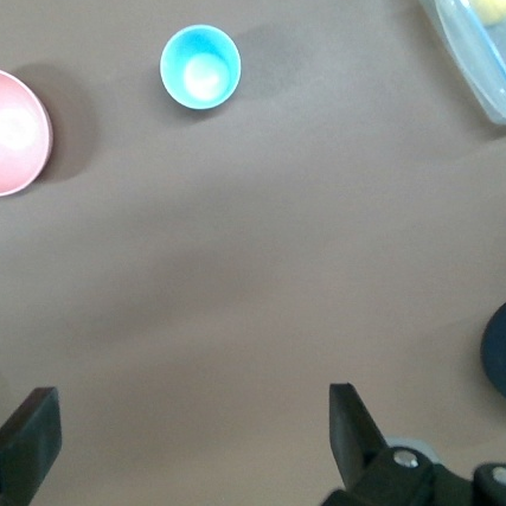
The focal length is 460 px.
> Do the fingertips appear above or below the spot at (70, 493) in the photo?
above
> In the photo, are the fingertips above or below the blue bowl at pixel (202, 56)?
below
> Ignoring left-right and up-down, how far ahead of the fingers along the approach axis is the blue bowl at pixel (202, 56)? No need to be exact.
about 37 centimeters
